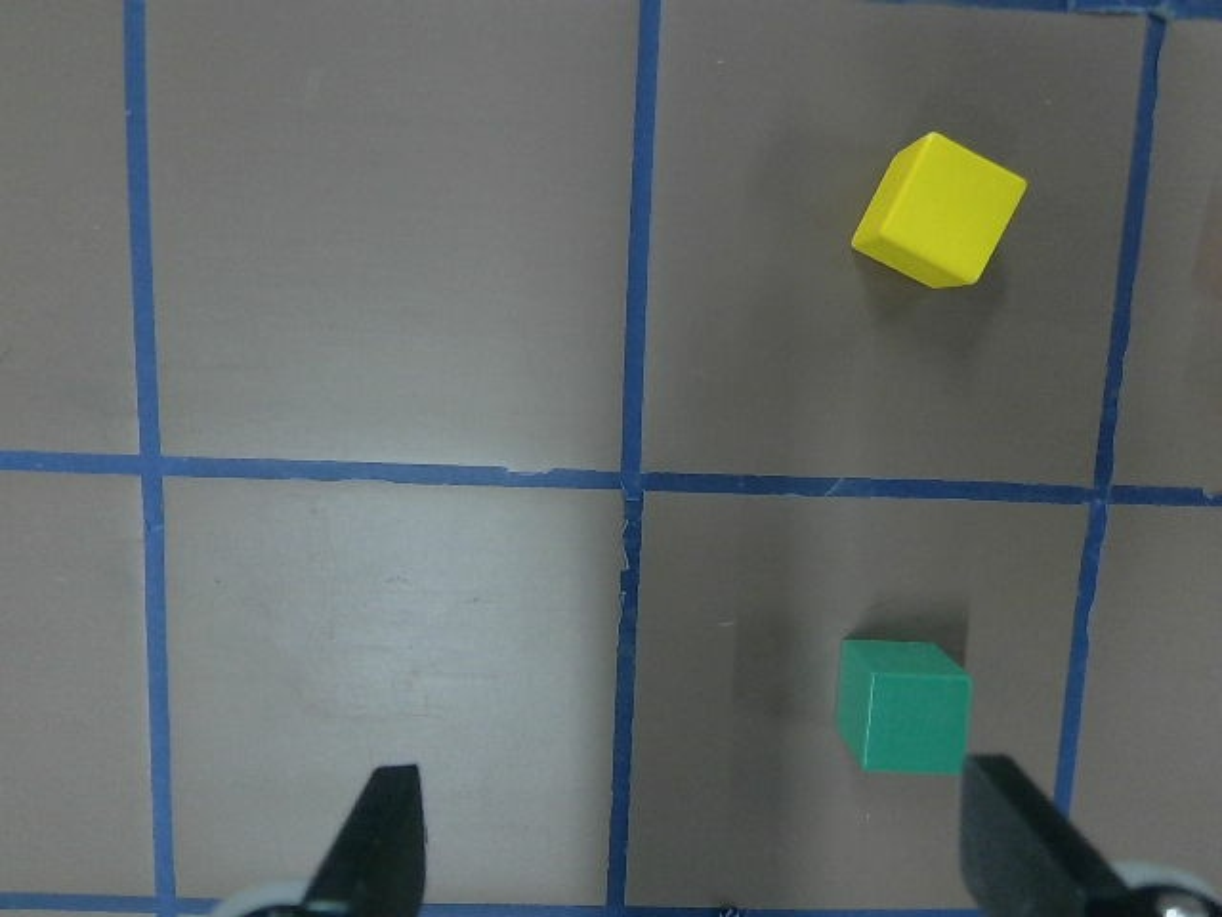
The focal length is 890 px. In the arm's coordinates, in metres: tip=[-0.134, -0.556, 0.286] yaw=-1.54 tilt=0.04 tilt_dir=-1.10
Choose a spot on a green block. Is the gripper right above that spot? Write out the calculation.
Green block: at (905, 696)
Spot straight below the gripper: (623, 519)
Gap right in the picture ≈ 0.130 m
Gap up in the picture ≈ -0.080 m
Picture right, in the arm's axes = (cos(yaw), sin(yaw)) = (cos(-1.54), sin(-1.54)) = (0.031, -1.000)
Picture up, in the arm's axes = (-sin(yaw), cos(yaw)) = (1.000, 0.031)
Move = gap right × picture right + gap up × picture up = 0.130 × (0.031, -1.000) + (-0.080) × (1.000, 0.031) = (-0.076, -0.132) m
New position = tip + move = (-0.134, -0.556) + (-0.076, -0.132) = (-0.210, -0.688) m
Distance to move = √((-0.076)² + (-0.132)²) = 0.152 m
Lined up (within 0.02 m)? 0.152 ≥ 0.02, so no
